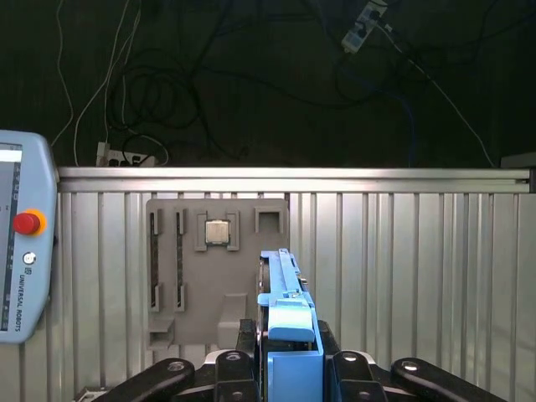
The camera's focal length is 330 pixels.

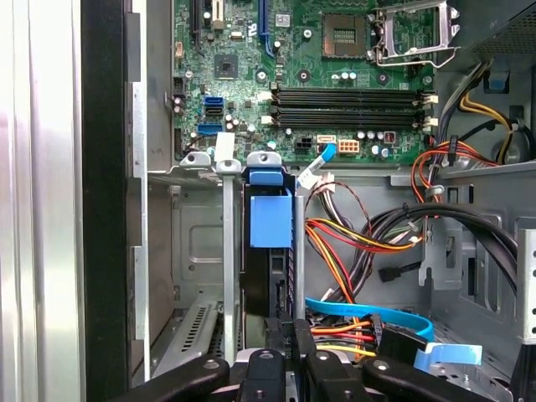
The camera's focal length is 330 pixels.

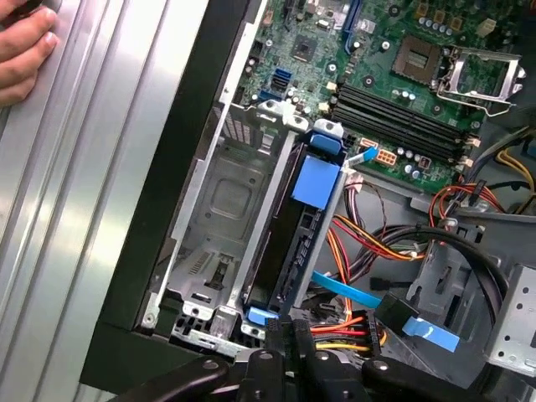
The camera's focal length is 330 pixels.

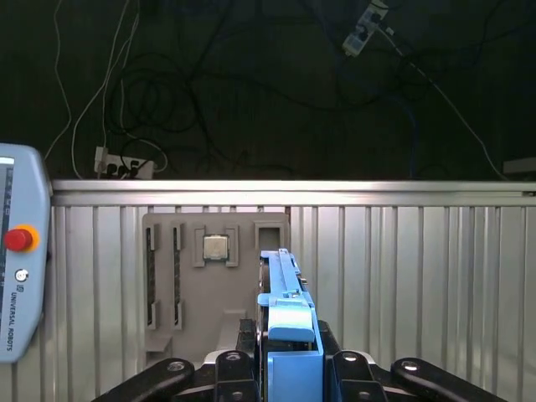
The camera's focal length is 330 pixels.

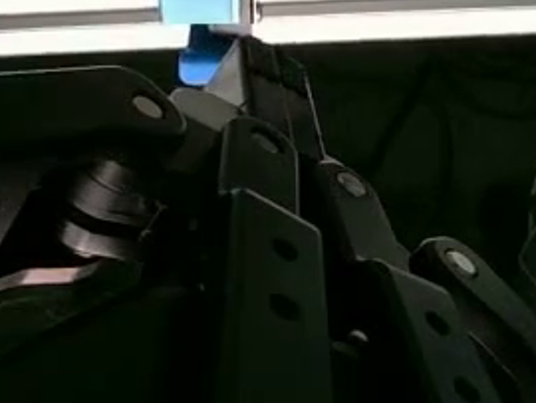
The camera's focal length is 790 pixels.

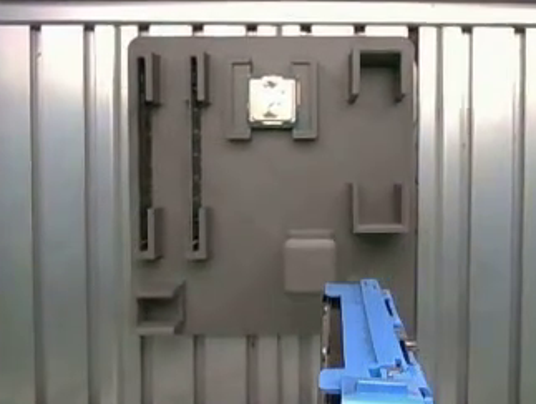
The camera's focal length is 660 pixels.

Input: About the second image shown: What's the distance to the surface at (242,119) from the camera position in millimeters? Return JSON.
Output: {"answer_mm": 306}
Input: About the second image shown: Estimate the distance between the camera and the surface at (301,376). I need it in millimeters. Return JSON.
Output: {"answer_mm": 113}
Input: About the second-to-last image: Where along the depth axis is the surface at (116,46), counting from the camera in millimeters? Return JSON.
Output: {"answer_mm": 372}
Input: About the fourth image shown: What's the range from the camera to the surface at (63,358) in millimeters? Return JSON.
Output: {"answer_mm": 480}
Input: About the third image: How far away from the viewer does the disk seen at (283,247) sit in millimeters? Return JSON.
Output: {"answer_mm": 195}
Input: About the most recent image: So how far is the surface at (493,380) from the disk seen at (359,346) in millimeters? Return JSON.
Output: {"answer_mm": 357}
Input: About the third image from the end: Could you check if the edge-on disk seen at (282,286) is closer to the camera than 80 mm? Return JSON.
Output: {"answer": false}
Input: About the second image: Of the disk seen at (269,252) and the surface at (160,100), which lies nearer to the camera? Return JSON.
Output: {"answer": "disk seen at (269,252)"}
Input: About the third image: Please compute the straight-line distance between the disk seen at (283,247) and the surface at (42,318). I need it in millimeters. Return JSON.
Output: {"answer_mm": 304}
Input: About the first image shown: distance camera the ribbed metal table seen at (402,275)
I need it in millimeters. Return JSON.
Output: {"answer_mm": 510}
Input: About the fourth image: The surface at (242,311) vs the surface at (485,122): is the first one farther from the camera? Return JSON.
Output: {"answer": false}
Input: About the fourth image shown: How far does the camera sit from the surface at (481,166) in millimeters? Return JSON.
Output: {"answer_mm": 1357}
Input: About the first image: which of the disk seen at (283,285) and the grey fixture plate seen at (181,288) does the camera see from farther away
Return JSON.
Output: {"answer": "grey fixture plate"}
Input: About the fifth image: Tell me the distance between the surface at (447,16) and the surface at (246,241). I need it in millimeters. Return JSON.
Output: {"answer_mm": 299}
